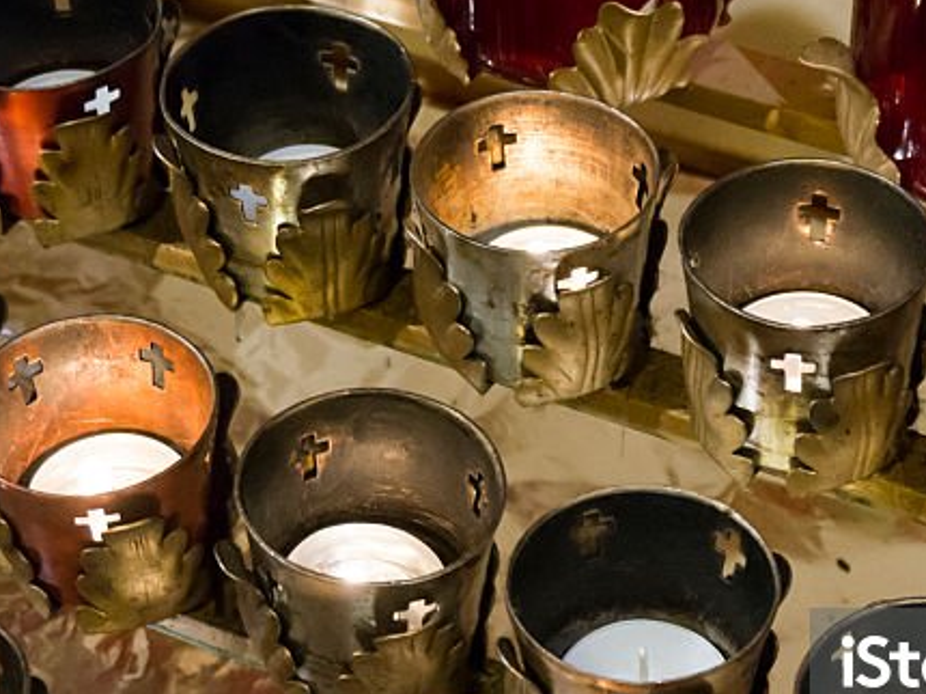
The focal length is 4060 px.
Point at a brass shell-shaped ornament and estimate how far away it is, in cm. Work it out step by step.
Location: (629, 54)
Edges: (550, 85), (705, 37)
Span in the image = sqrt((705 - 550)**2 + (85 - 37)**2) = 162 px
Physical span ~ 3.6 cm
Distance from the camera = focal length * physical span / span in the image = 4060 * 3.6 / 162 = 90.2 cm
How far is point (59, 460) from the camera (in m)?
0.911
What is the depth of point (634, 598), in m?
0.879
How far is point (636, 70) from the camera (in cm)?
88.3
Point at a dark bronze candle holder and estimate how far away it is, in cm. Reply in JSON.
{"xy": [638, 688], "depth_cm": 79.6}
